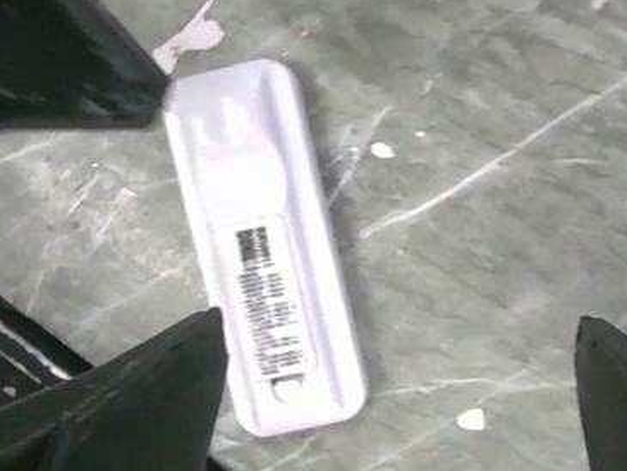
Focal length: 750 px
**Find the real distance, not the image one, between point (603, 67) and point (158, 95). (in centimetres) A rough figure will do.**
17cm.

**Is the separation between point (603, 67) and the camera under 20cm? Yes or no?**
No.

**What's the depth to point (158, 95)? (in centimetres) A rough figure will do.**
16cm.

**How far away from the viewer does point (268, 391) sit? (in centimetres) A rough figure will do.**
27cm.

**What's the camera's distance to point (127, 21)? (in centimetres) A rough figure will do.**
29cm.

**How far back from the lens is point (624, 162)? (in centimetres) A rough figure will do.**
26cm.

**What is the distance between the camera and point (232, 325)? (in centimetres) A rough figure will do.**
27cm.

